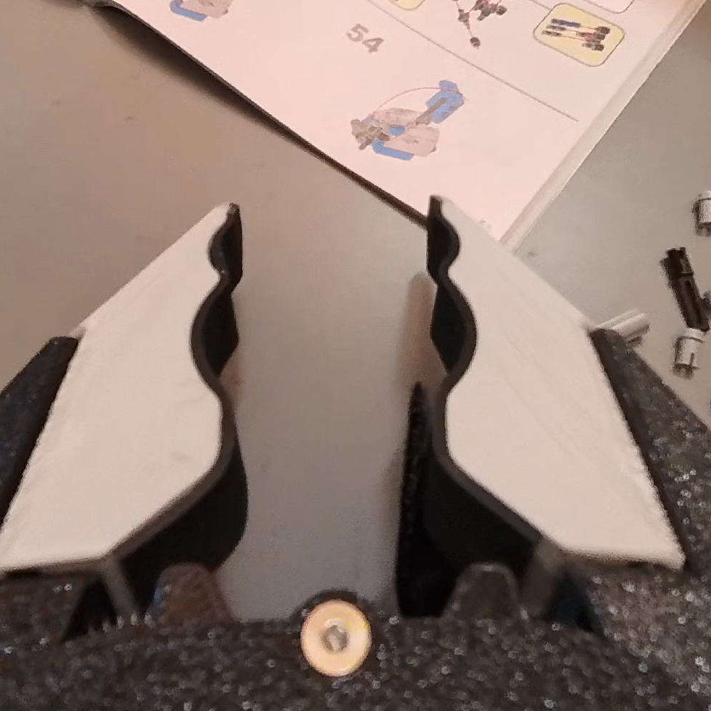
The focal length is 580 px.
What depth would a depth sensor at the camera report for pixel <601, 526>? 6.9 cm
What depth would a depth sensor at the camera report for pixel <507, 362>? 8.8 cm
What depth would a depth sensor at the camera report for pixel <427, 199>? 17.0 cm
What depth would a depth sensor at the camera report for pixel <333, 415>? 16.0 cm
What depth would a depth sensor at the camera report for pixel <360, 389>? 16.1 cm
